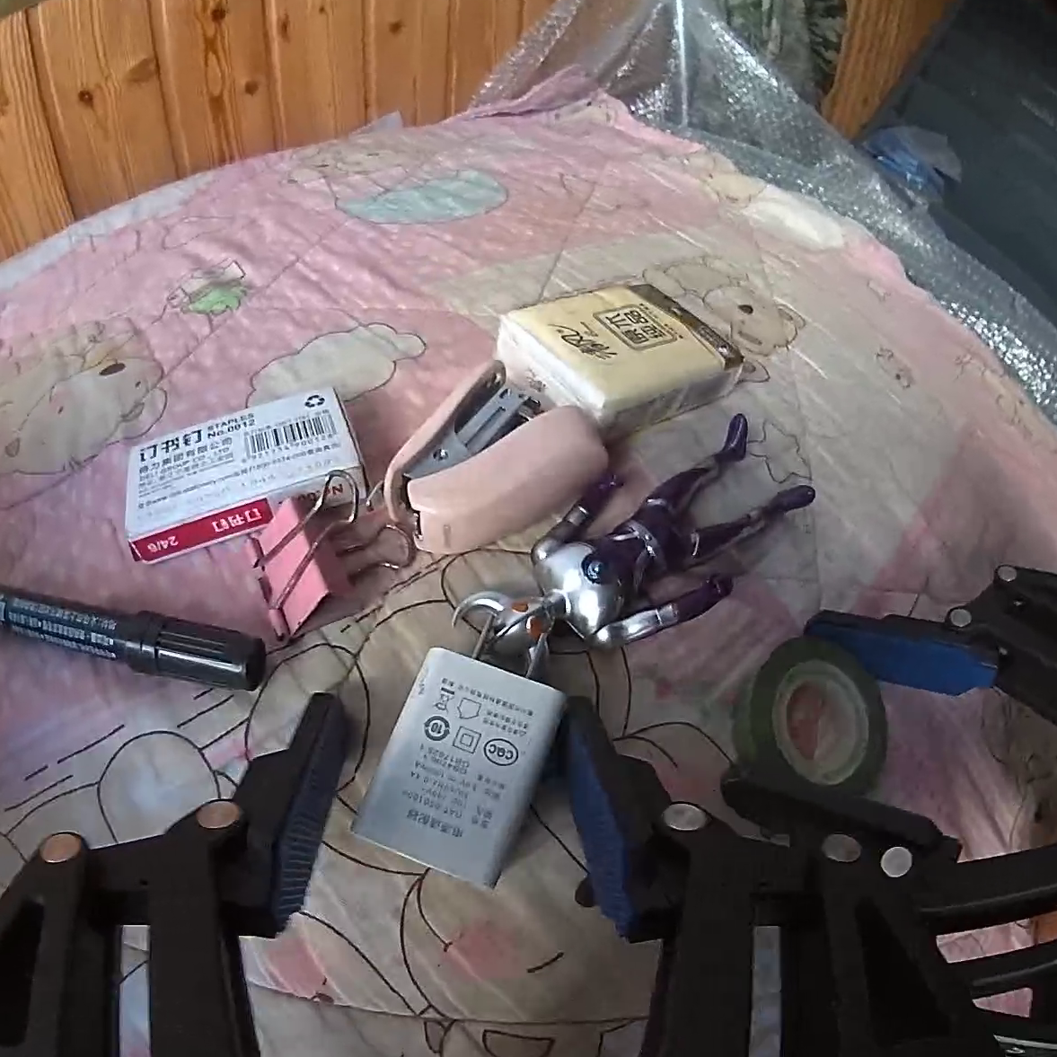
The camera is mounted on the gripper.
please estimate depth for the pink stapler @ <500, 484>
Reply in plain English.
The image puts the pink stapler @ <500, 484> at a depth of 137 millimetres.
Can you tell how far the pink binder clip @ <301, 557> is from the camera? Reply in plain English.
The scene depth at the pink binder clip @ <301, 557> is 132 millimetres.
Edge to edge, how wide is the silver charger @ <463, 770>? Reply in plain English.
The real-world width of the silver charger @ <463, 770> is close to 31 millimetres.
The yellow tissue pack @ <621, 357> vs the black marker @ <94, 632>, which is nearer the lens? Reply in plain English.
Between the yellow tissue pack @ <621, 357> and the black marker @ <94, 632>, the lens is nearest to the black marker.
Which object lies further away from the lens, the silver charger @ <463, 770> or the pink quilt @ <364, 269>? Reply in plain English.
Measured from the camera, the farther of the silver charger @ <463, 770> and the pink quilt @ <364, 269> is the pink quilt.
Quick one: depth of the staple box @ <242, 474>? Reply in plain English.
The staple box @ <242, 474> appears at a camera distance of 142 millimetres.
